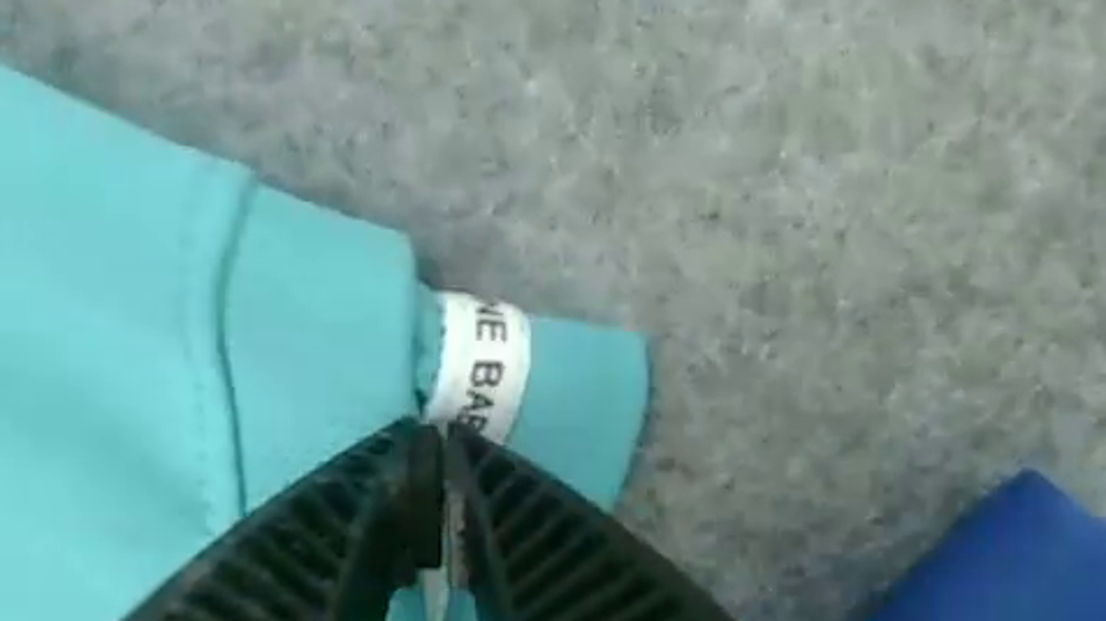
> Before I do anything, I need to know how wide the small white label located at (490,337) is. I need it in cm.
1.0
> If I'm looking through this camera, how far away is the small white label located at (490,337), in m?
0.124
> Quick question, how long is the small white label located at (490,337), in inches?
0.6
